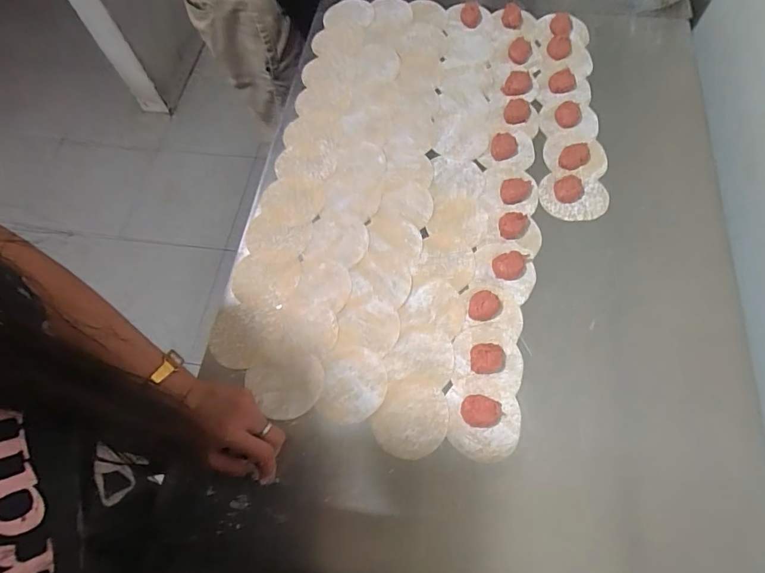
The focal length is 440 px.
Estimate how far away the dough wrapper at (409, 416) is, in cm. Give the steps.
Endpoints: (369, 420), (448, 420)
Actual size ≈ 8.4 cm
Apparent size = 448 - 369 = 79 px
Distance from the camera = focal length · actual size / apparent size = 440 · 8.4 / 79 = 46.8 cm
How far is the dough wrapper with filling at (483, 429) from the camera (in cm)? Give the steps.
Endpoints: (481, 385), (481, 462)
Actual size ≈ 8.1 cm
Apparent size = 462 - 385 = 77 px
Distance from the camera = focal length · actual size / apparent size = 440 · 8.1 / 77 = 46.3 cm
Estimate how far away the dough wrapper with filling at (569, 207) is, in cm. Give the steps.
Endpoints: (538, 196), (610, 200)
Actual size ≈ 9.3 cm
Apparent size = √((610 - 538)² + (200 - 196)²) = 72 px
Distance from the camera = focal length · actual size / apparent size = 440 · 9.3 / 72 = 56.8 cm
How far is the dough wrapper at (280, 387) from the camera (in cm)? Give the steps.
Endpoints: (244, 385), (323, 385)
Actual size ≈ 8.8 cm
Apparent size = 323 - 244 = 79 px
Distance from the camera = focal length · actual size / apparent size = 440 · 8.8 / 79 = 49.0 cm
